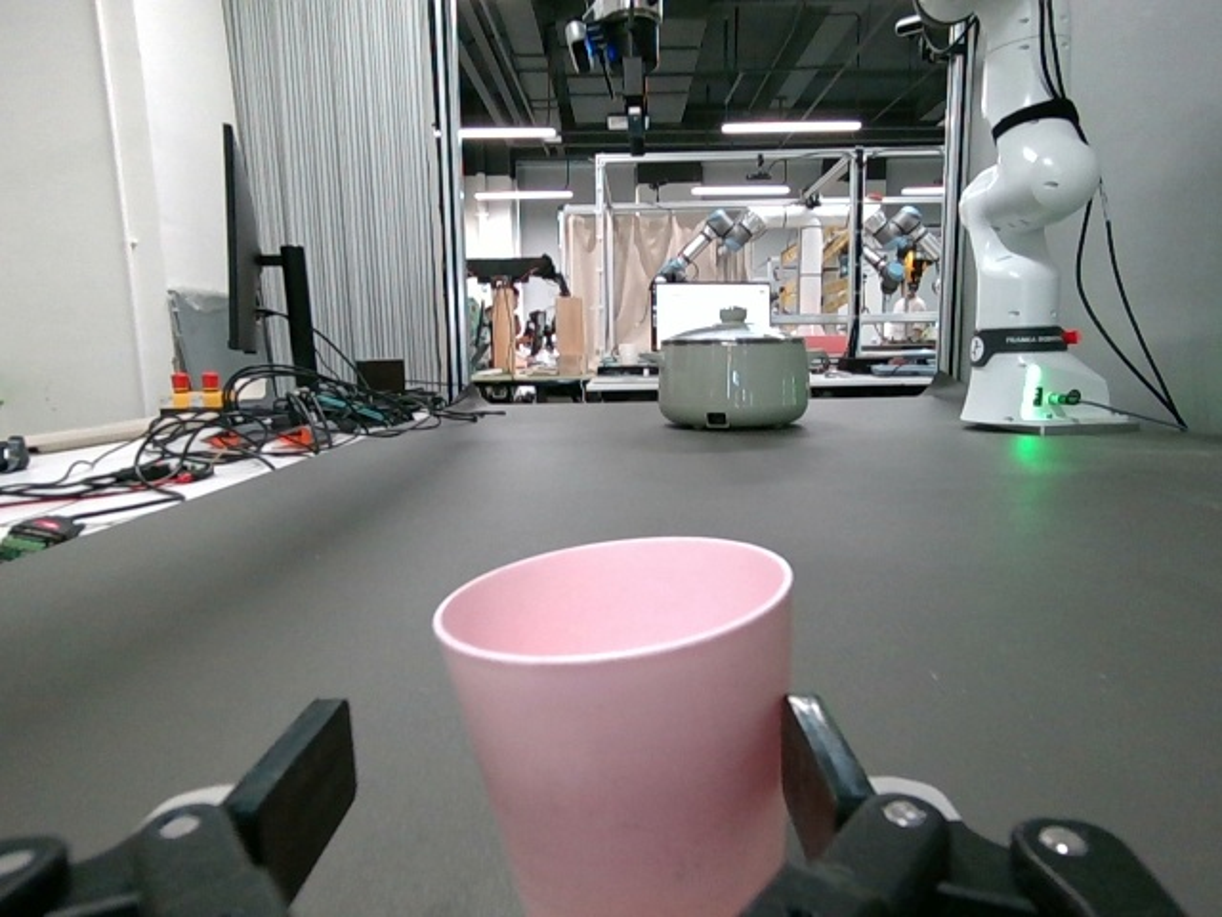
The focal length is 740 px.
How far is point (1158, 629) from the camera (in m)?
0.335
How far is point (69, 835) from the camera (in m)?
0.210
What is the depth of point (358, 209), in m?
2.855
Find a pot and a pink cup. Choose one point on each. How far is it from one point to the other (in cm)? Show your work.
Pot: pixel (732, 373), depth ≈ 113.2 cm
Pink cup: pixel (621, 667), depth ≈ 13.0 cm
Difference across the image ≈ 24.9 cm
Depth difference = 113.2 − 13.0 = 100.2 cm
Straight-line distance = √(difference across the image² + depth difference²) = √(24.9² + 100.2²) = 103.2 cm
